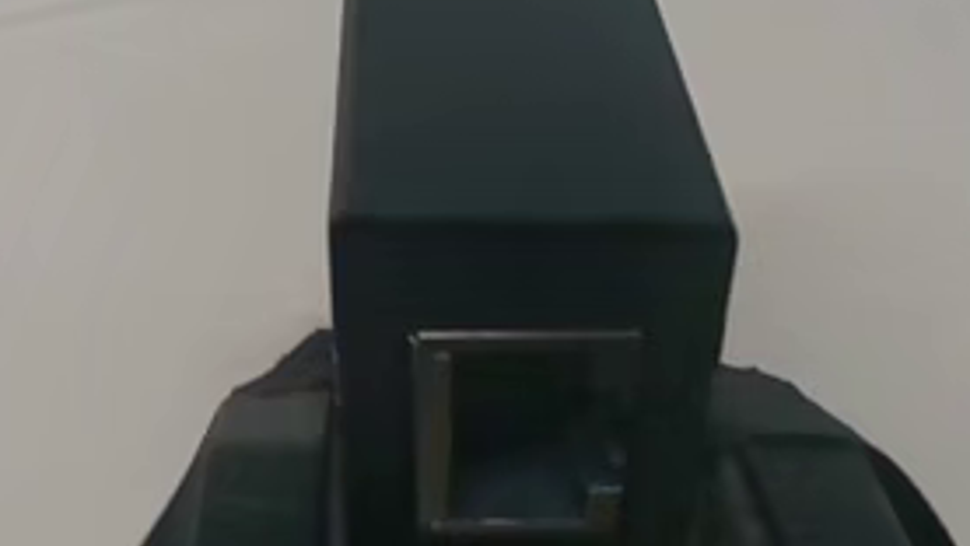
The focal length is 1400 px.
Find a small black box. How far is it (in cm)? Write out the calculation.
Position in the image: (523, 302)
Edge pixels: (337, 378), (712, 378)
Size in the image = 712 − 337 = 375 px
True size ≈ 1.9 cm
Distance from the camera = focal length × true size ÷ size in the image = 1400 × 1.9 ÷ 375 = 7.1 cm
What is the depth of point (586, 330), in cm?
7.1
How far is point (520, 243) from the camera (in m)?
0.069
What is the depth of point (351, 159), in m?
0.073
